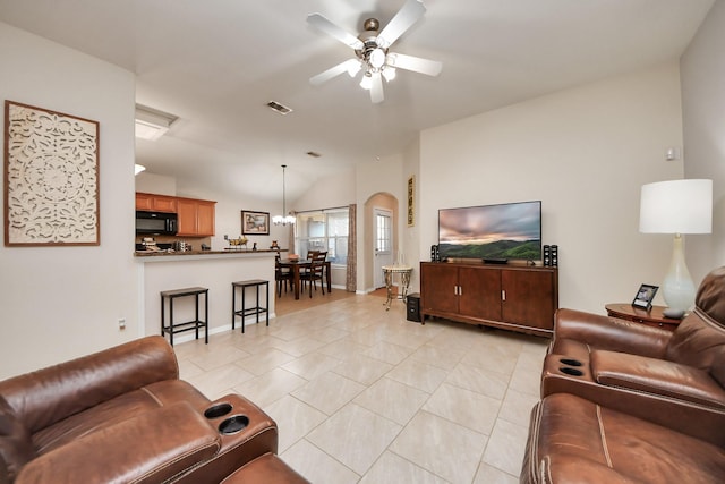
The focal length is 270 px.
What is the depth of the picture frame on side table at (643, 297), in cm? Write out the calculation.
Edges: (650, 284), (640, 309)
Real size ~ 21.6 cm
Size in the image = sqrt((650 - 640)**2 + (309 - 284)**2) = 27 px
Distance = focal length * real size / size in the image = 270 * 21.6 / 27 = 216.0 cm
